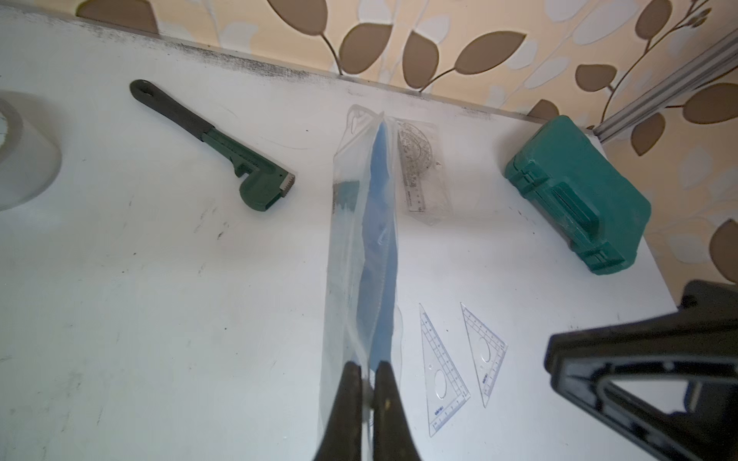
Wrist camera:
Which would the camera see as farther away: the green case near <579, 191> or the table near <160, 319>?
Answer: the green case
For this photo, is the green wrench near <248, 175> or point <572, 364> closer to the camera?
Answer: point <572, 364>
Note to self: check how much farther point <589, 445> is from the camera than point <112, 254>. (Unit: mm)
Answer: 78 millimeters
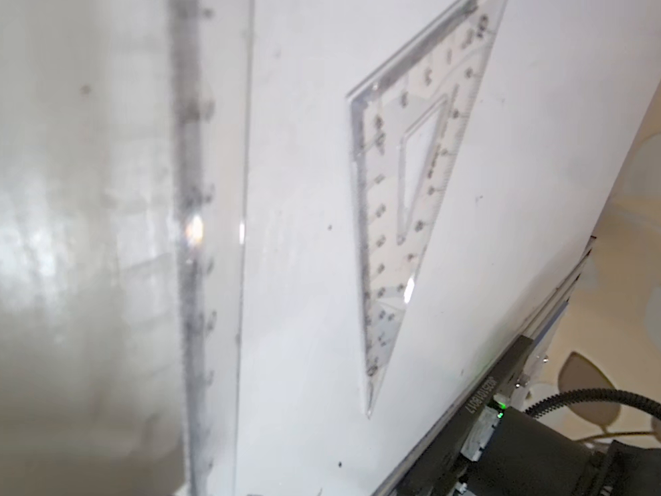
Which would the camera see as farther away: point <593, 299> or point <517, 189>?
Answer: point <593, 299>
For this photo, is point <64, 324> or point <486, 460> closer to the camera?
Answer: point <64, 324>
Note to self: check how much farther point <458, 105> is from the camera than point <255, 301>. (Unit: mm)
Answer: 46 millimeters
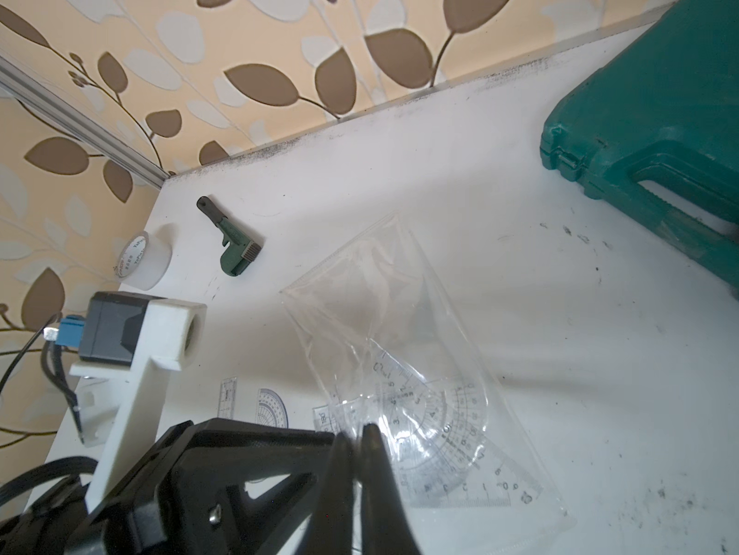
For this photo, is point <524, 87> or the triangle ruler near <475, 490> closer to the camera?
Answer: the triangle ruler near <475, 490>
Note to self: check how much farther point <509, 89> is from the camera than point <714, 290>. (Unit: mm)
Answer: 139 millimeters
